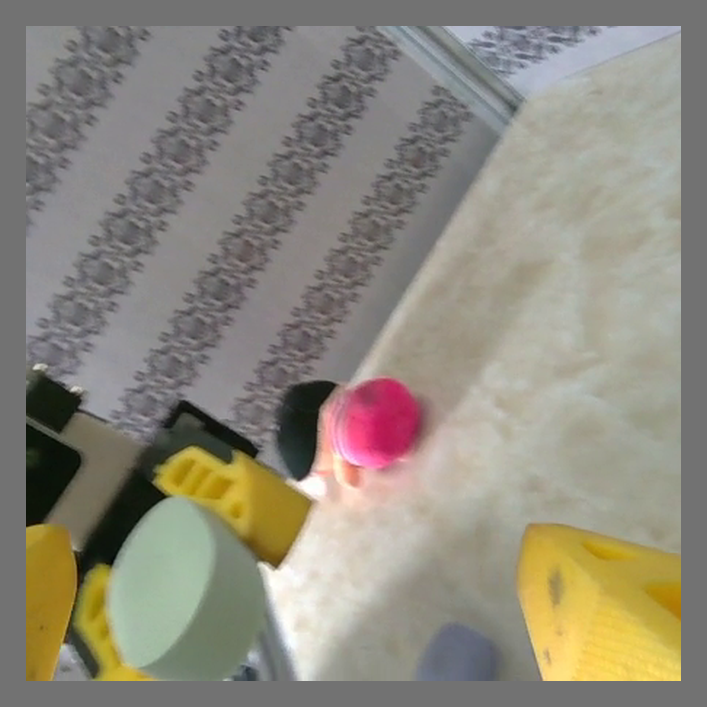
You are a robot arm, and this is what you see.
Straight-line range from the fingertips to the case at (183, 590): sixty-six millimetres.
